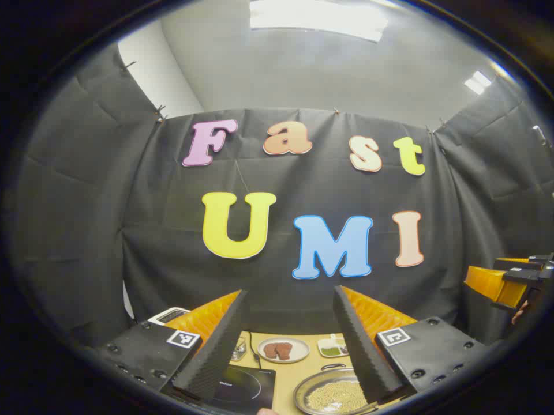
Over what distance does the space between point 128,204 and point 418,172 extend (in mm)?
1683

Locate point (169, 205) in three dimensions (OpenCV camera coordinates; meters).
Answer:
(-0.547, -0.014, 0.823)

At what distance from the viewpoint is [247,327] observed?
0.694 metres

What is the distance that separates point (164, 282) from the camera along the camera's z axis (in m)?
0.715

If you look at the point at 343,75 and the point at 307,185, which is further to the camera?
the point at 343,75

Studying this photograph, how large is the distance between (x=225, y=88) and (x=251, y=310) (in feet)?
10.663

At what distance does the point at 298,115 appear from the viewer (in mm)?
1020

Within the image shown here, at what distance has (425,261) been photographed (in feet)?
2.256

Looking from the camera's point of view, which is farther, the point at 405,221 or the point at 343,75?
the point at 343,75

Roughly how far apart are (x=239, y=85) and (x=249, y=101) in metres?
0.382

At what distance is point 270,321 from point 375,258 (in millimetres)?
585

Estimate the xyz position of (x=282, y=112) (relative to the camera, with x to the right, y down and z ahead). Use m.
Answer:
(0.027, -0.696, 1.039)

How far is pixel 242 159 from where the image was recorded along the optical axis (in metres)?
0.917

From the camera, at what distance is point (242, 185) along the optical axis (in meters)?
0.861

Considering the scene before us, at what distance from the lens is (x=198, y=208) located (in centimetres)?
81.8

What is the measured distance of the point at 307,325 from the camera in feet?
2.236

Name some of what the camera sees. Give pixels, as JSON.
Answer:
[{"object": "plain white plaster wall", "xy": [160, 75]}, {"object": "pale grey ceiling", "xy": [310, 69]}]

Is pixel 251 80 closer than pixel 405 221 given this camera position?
No
